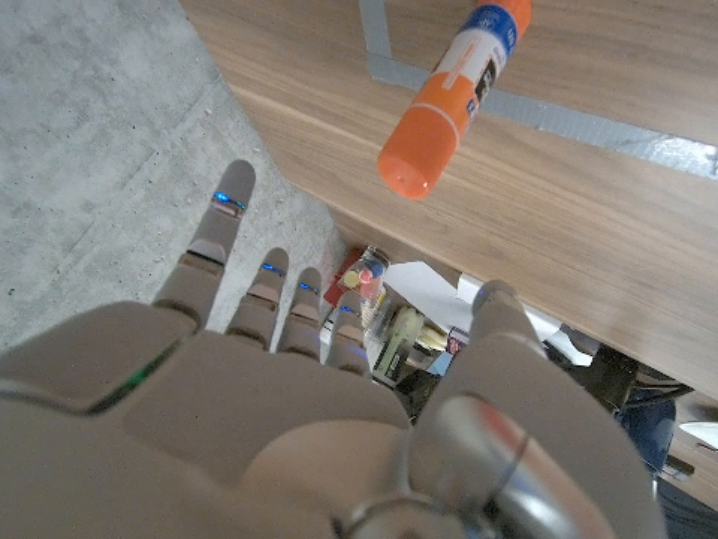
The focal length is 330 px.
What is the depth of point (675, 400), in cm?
49.8
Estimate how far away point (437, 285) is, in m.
0.676
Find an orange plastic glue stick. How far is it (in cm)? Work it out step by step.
Position in the image: (421, 147)
Endpoints: (429, 76), (478, 105)
Span in the image = √((478 − 429)² + (105 − 76)²) = 57 px
True span ≈ 2.4 cm
Distance from the camera = focal length × true span / span in the image = 330 × 2.4 / 57 = 13.9 cm
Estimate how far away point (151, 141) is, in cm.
35.1
